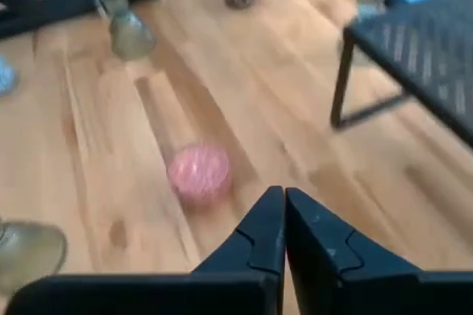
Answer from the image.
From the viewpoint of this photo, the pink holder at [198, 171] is 0.332 meters away.
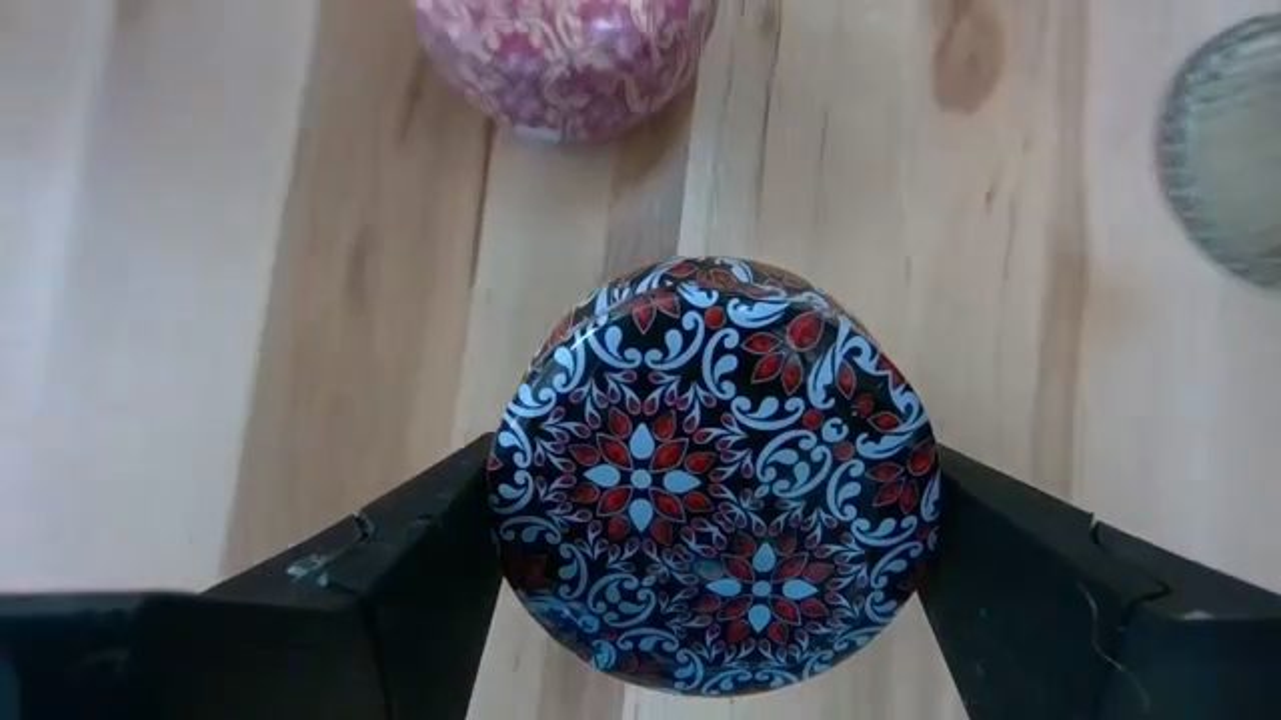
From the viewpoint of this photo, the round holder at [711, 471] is 0.082 meters away.
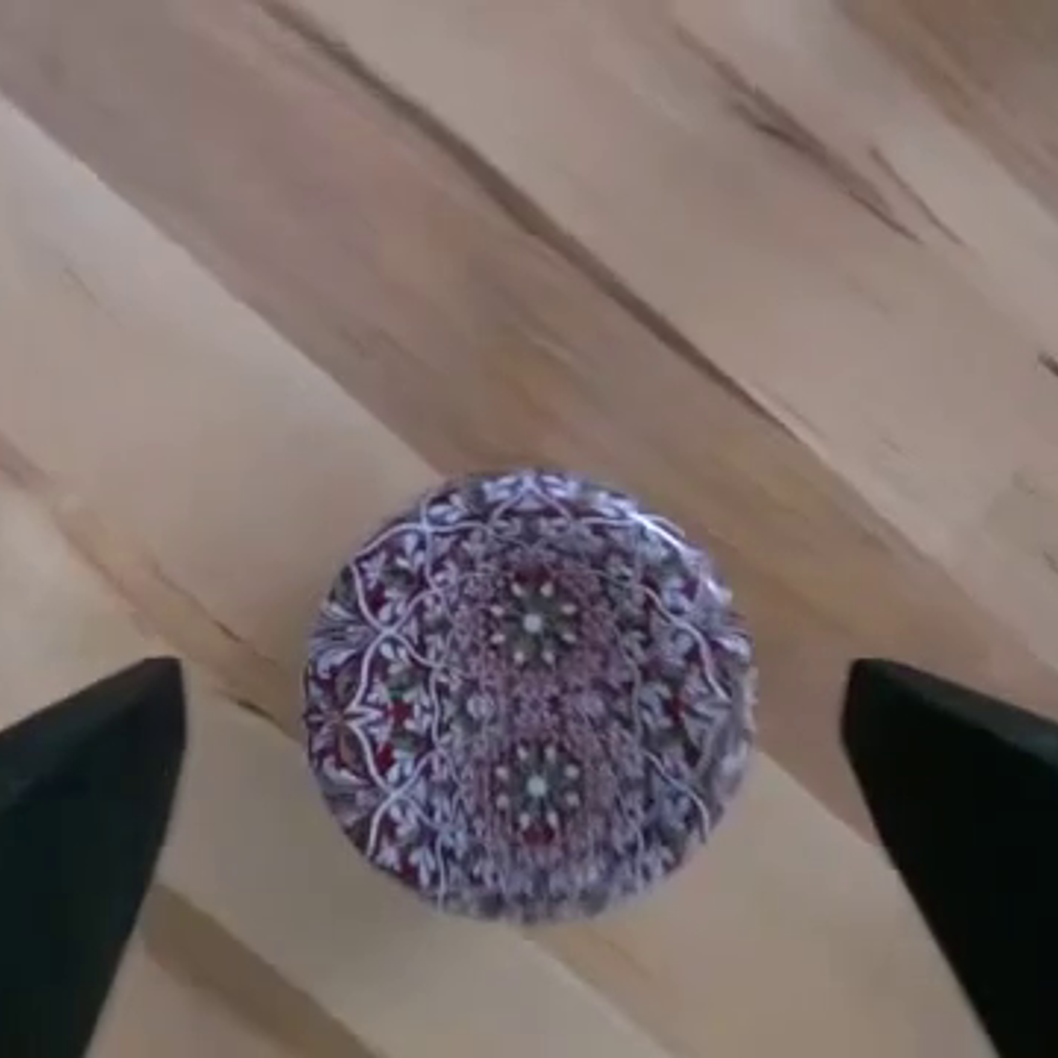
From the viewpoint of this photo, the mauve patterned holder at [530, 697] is 0.124 meters away.
